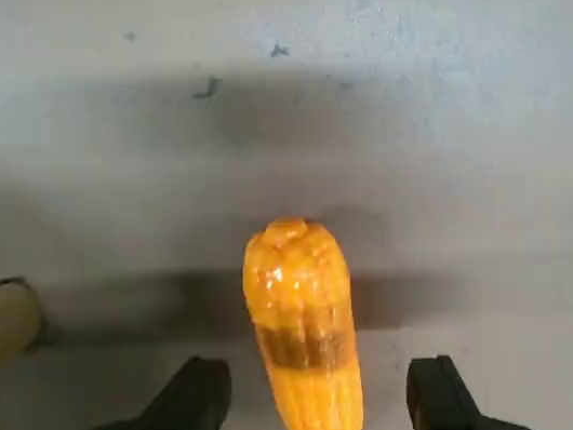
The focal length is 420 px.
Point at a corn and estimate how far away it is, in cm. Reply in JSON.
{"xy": [296, 281], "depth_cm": 16.7}
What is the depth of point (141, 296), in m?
0.211
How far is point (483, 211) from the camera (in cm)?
20.1
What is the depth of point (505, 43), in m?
0.176
